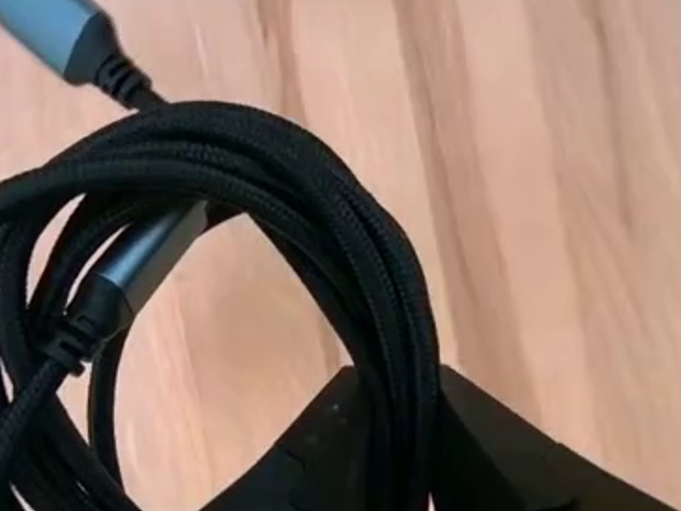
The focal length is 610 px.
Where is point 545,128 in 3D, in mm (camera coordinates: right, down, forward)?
(72, -45, 218)

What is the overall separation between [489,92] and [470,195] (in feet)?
0.121

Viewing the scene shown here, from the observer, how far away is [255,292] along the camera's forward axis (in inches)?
8.29

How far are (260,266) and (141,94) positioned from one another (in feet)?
0.382

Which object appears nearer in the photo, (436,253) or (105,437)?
(105,437)

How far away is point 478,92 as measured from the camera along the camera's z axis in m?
0.217

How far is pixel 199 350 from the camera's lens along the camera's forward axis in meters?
0.209

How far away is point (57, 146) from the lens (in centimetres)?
20.8

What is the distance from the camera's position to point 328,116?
0.214 meters

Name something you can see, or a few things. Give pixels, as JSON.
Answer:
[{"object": "black cable coil", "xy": [163, 306]}]

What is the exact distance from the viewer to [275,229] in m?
0.089

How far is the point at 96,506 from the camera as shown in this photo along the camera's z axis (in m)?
0.091

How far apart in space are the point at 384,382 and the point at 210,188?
0.038m

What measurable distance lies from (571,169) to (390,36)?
0.079 m

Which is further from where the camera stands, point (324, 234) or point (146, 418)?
point (146, 418)

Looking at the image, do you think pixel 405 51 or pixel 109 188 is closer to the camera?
pixel 109 188

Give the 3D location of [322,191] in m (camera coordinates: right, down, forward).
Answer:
(-0.003, -0.009, 0.086)

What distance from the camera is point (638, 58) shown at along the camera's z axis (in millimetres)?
220
